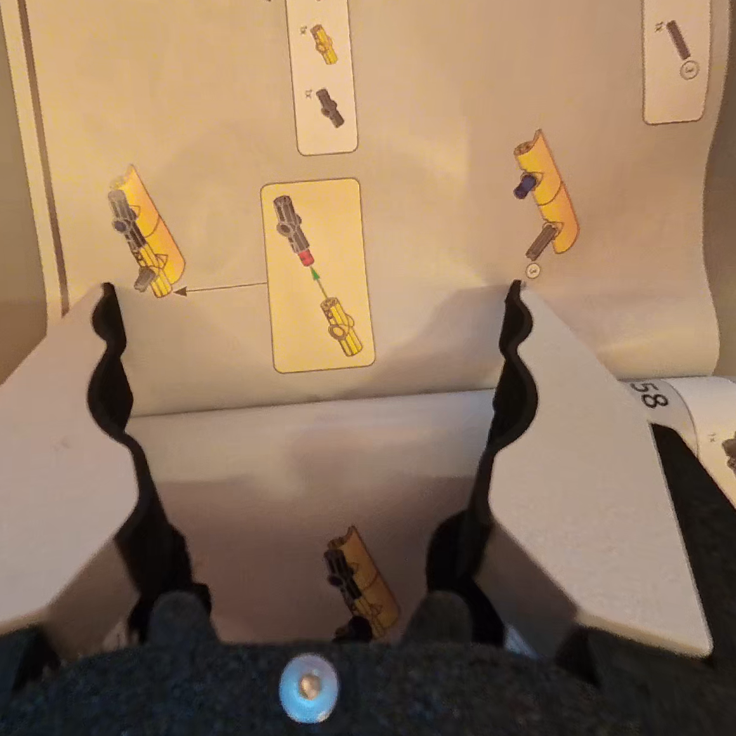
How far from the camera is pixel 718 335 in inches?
6.37

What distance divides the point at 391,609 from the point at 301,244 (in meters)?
0.11

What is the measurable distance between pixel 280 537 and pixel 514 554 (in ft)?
0.28

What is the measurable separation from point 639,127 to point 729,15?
1.33 inches

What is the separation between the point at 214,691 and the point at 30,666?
0.02m

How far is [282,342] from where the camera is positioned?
5.77 inches

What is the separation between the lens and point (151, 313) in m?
0.14

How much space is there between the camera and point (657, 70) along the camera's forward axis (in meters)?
0.14

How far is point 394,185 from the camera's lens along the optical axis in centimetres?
14.1

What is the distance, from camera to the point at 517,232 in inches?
5.84

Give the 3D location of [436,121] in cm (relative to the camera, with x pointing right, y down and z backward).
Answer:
(1.8, -6.8, -13.9)

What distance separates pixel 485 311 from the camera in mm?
152

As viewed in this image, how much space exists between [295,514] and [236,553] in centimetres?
2.0

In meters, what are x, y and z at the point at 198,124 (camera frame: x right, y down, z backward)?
(-0.047, -0.066, -0.131)

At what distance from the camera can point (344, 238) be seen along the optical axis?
14.3 centimetres

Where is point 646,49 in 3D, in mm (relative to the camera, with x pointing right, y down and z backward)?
(73, -86, -140)

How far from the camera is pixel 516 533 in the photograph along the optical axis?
7.2 cm
